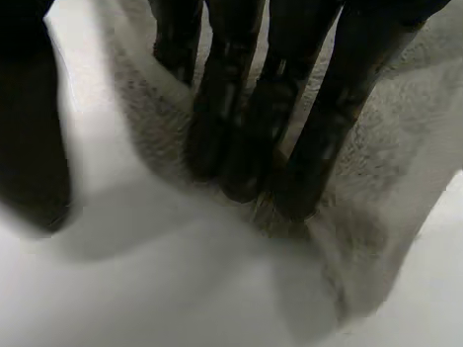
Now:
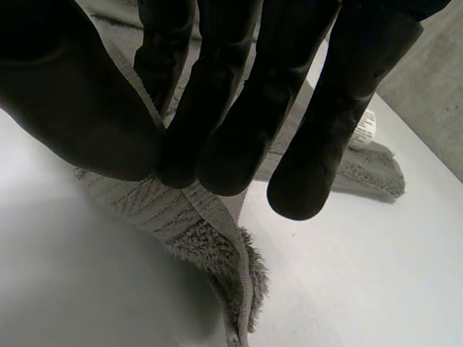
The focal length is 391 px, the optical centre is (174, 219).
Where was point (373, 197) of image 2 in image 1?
out of view
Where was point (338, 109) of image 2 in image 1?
on the gripper
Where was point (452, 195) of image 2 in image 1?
out of view
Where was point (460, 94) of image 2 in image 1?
out of view
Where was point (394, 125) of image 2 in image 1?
out of view
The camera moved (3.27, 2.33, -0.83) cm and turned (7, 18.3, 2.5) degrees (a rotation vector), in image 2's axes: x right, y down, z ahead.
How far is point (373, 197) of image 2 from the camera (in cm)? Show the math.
In image 1: out of view, so can't triangulate
Depth ≈ 34.9 cm
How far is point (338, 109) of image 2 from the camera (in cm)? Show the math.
In image 1: it moves with the camera, so can't triangulate
Depth ≈ 10.9 cm
